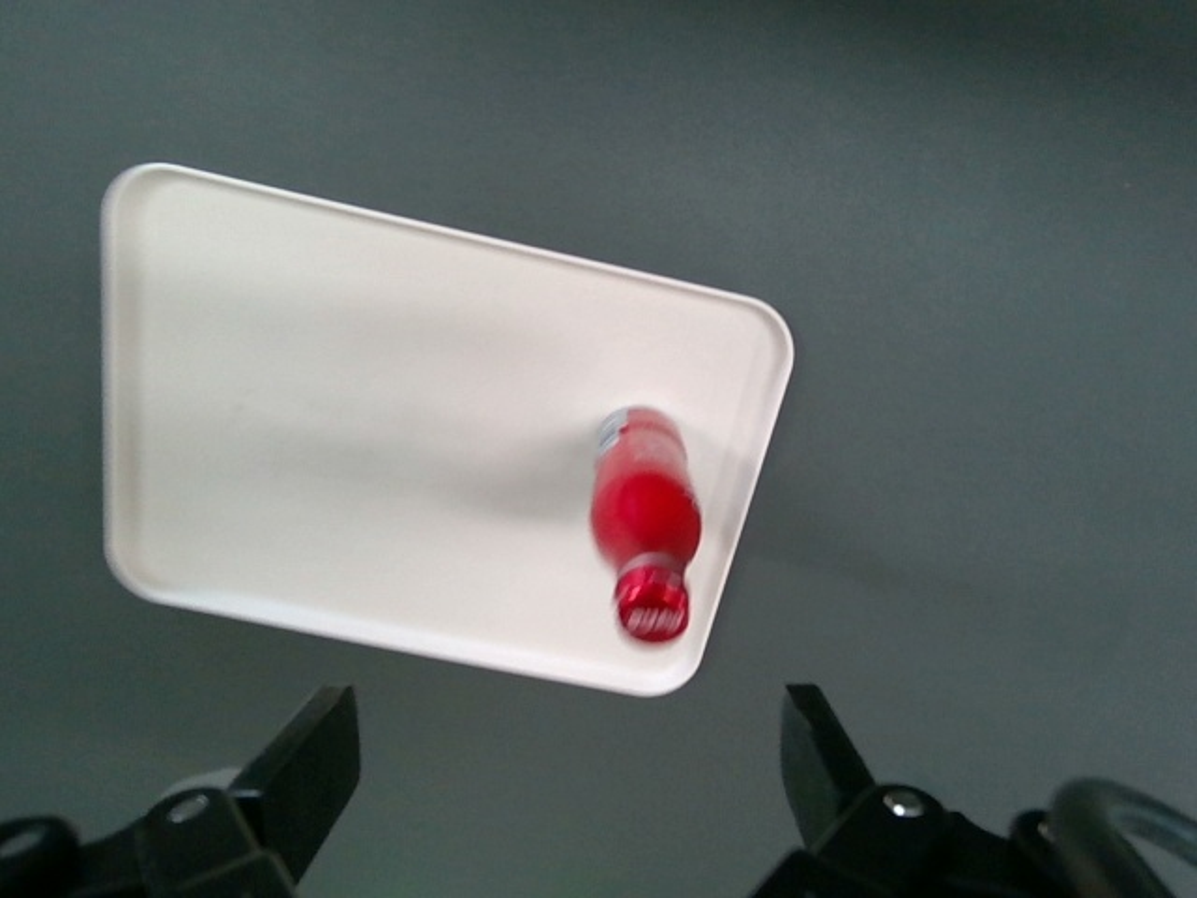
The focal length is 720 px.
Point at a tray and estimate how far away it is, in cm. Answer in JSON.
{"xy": [337, 429], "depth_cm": 42.8}
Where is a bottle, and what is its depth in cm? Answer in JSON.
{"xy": [644, 515], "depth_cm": 29.6}
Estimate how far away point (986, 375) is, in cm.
42.2
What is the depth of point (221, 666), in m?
0.483
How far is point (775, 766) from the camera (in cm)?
51.5
